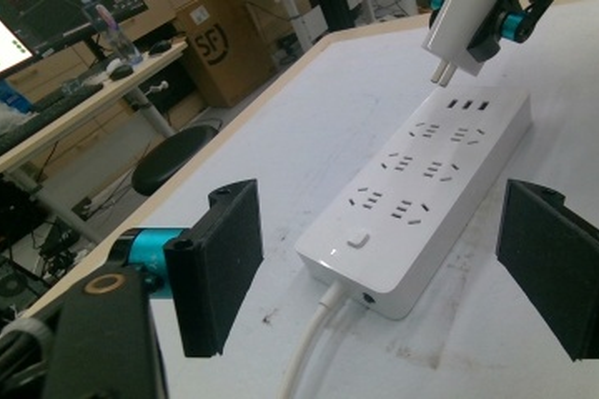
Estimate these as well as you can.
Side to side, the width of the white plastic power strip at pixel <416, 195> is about 89 millimeters.
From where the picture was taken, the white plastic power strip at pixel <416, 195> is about 246 millimeters away.
